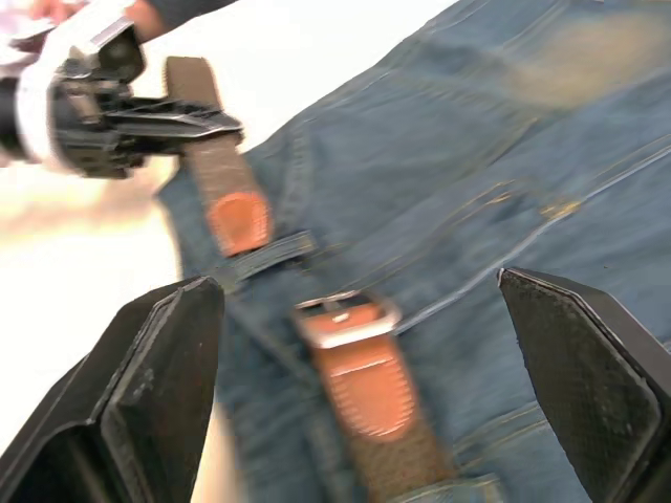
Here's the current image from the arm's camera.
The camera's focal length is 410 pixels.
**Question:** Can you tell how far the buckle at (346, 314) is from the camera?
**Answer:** Looking through the camera, the buckle at (346, 314) is about 7.4 inches away.

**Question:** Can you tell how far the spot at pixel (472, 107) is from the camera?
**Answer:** Looking through the camera, the spot at pixel (472, 107) is about 13.3 inches away.

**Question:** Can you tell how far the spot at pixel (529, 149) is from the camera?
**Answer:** Looking through the camera, the spot at pixel (529, 149) is about 10.2 inches away.

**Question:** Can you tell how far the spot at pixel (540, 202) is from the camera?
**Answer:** Looking through the camera, the spot at pixel (540, 202) is about 9.2 inches away.

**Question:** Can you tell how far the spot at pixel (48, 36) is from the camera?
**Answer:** Looking through the camera, the spot at pixel (48, 36) is about 9.2 inches away.

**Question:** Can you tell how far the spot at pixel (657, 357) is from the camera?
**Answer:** Looking through the camera, the spot at pixel (657, 357) is about 2.4 inches away.

